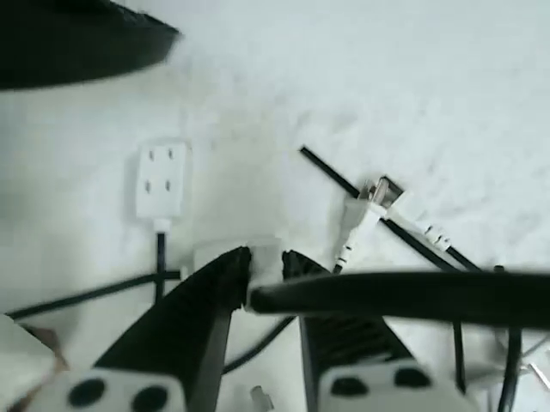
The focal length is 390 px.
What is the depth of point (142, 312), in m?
0.212
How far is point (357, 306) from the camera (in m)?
0.069
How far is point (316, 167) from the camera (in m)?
0.241
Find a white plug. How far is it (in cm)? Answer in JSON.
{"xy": [161, 175], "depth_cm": 24.0}
